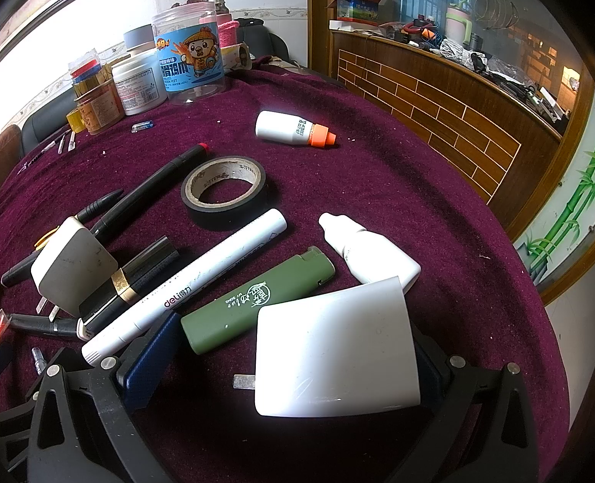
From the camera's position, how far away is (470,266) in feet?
0.42

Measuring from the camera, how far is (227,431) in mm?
74

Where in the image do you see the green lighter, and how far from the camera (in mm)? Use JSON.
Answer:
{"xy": [256, 299], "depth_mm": 102}

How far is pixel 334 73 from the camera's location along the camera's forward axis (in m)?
1.04

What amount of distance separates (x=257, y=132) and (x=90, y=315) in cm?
18.7

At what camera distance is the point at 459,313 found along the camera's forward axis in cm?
10.9

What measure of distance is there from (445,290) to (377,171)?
0.357 feet

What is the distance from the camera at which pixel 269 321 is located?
86 millimetres

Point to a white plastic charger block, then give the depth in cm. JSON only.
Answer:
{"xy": [337, 348], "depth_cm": 7.5}

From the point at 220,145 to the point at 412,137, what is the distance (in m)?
0.18

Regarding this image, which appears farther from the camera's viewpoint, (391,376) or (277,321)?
(277,321)

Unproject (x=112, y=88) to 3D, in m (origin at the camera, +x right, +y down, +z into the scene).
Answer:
(-0.294, -0.254, 0.230)

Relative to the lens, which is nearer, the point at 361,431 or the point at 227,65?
the point at 361,431

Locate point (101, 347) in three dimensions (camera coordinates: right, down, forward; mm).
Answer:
(-100, 55, 80)

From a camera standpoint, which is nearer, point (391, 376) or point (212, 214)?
point (391, 376)

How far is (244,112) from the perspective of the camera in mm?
244

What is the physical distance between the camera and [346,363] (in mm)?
71

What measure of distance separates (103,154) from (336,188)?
286mm

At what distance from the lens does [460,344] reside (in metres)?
0.10
